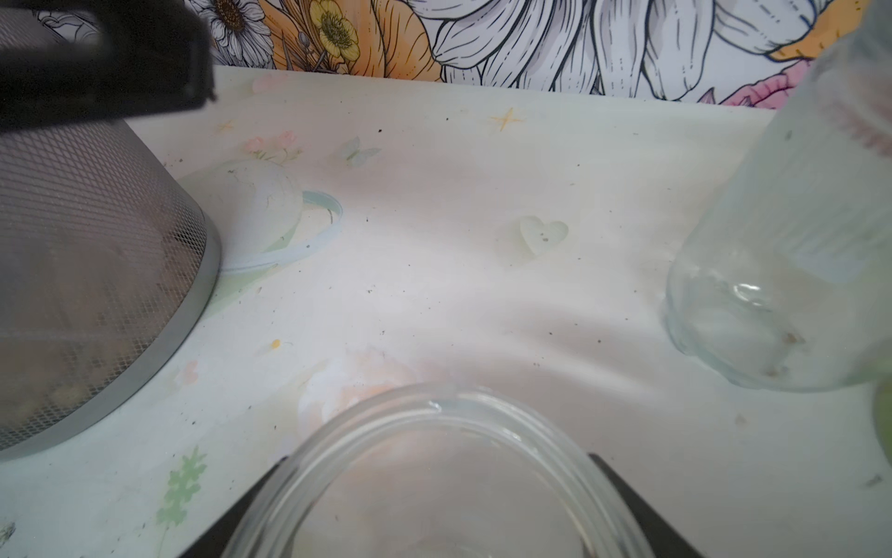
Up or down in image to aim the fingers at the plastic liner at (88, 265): up
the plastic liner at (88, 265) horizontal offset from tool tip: 19.1 centimeters left
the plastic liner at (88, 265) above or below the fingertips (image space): above
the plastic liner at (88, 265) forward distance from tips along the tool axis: 9.3 centimeters
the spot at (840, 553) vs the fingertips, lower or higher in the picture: lower
